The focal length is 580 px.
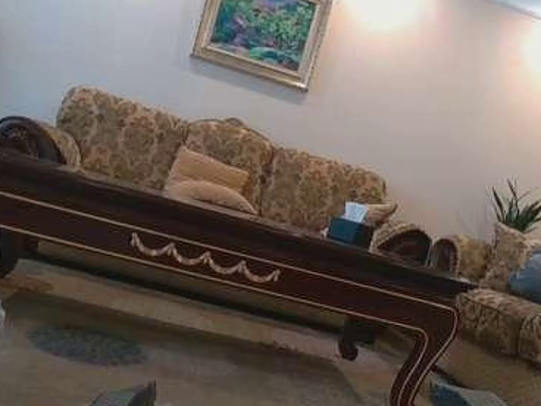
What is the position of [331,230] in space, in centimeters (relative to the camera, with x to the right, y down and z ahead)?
(22.1, 10.3, 211.6)

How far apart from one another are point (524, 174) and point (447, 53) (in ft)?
3.30

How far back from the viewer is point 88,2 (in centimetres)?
371.1

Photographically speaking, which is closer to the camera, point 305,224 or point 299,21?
point 305,224

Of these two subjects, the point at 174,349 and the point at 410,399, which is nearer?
the point at 410,399

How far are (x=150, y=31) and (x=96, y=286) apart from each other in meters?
1.85

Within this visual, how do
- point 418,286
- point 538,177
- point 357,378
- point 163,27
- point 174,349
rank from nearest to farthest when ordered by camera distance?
point 418,286 → point 174,349 → point 357,378 → point 163,27 → point 538,177

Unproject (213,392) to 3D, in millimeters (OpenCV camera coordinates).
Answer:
(-168, 558, 1652)

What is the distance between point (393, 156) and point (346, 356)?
1.84m

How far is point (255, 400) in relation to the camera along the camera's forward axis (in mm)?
1673

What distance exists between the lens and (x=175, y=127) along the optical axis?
354.0 cm

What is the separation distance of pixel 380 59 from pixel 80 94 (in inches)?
76.75

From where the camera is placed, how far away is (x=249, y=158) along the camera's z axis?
3579mm

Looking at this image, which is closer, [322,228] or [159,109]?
[322,228]

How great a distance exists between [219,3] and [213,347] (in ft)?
8.15

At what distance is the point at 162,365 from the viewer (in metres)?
1.76

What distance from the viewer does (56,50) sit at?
3686mm

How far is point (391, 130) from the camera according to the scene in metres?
3.99

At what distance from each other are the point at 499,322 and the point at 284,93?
2208 millimetres

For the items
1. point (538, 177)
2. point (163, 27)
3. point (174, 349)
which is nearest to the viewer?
point (174, 349)

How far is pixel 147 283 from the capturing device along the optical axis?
2.89 meters

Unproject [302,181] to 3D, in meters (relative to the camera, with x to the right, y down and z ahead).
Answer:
(0.191, -0.125, 3.583)

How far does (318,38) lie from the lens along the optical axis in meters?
3.90
